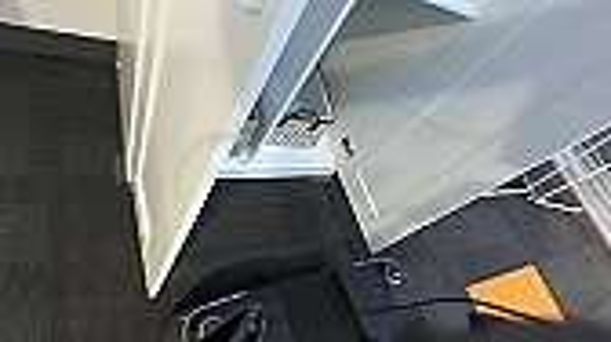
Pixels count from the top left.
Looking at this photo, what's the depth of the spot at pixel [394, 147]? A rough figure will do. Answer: 1.09 m.
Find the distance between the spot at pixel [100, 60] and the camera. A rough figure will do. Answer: 1.18 m.
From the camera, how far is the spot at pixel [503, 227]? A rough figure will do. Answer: 1.80 m.
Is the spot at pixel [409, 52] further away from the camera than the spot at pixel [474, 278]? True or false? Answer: False.
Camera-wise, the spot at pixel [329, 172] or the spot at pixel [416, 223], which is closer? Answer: The spot at pixel [416, 223].
